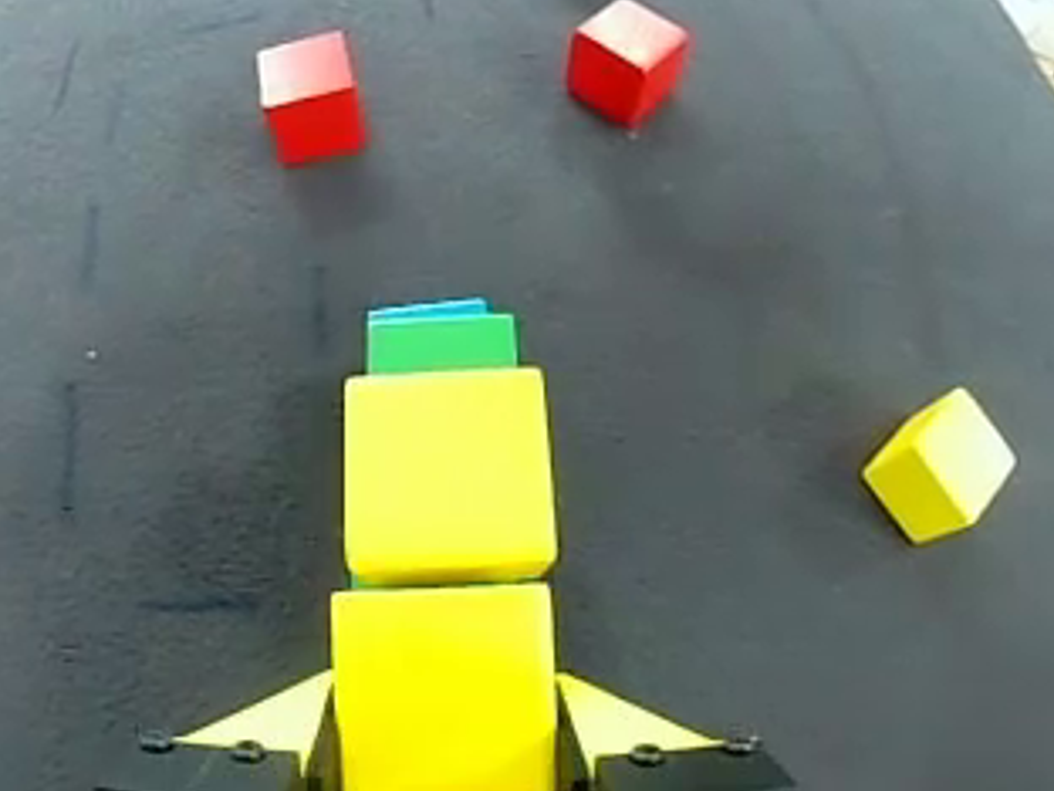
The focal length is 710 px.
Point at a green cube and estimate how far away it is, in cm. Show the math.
Position in the image: (467, 339)
Endpoints: (368, 347), (513, 341)
Size in the image = √((513 − 368)² + (347 − 341)²) = 145 px
True size ≈ 2.9 cm
Depth = focal length × true size ÷ size in the image = 710 × 2.9 ÷ 145 = 14.2 cm
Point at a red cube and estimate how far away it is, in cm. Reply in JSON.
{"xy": [626, 52], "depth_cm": 20.9}
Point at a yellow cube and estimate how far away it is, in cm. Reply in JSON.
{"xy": [447, 670], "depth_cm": 10.2}
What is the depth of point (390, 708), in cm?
10.1
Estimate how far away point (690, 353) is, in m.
0.20
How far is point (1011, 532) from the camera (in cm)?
18.1
